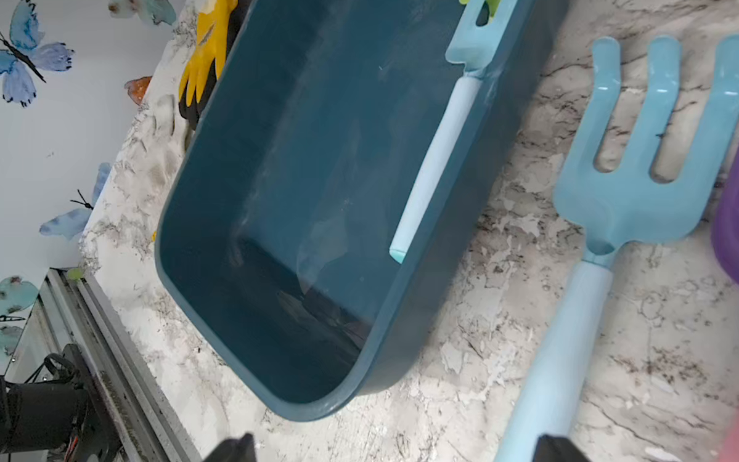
[INFO] the spot at x=482, y=216 / the spot at x=480, y=345 distance (cm): 7
[INFO] closest between the spot at x=294, y=430 and the spot at x=480, y=345: spot at x=480, y=345
[INFO] est. distance the spot at x=653, y=290 to the spot at x=423, y=104 (cm): 18
[INFO] deeper of the spot at x=653, y=290 and the spot at x=371, y=203: spot at x=371, y=203
[INFO] the spot at x=482, y=216/the spot at x=231, y=270 farther from lens: spot at x=231, y=270
[INFO] sensor-to-spot at x=423, y=104 distance (cm): 29
[INFO] the spot at x=231, y=270 distance from the spot at x=371, y=203 (cm): 13
